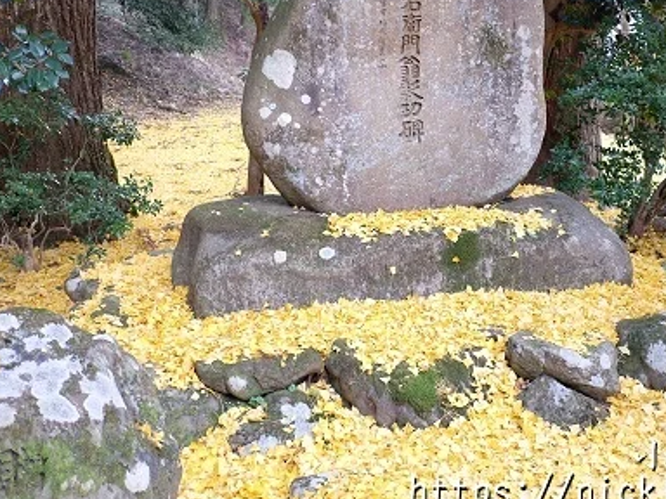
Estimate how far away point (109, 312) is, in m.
4.523
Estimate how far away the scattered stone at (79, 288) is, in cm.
497.7
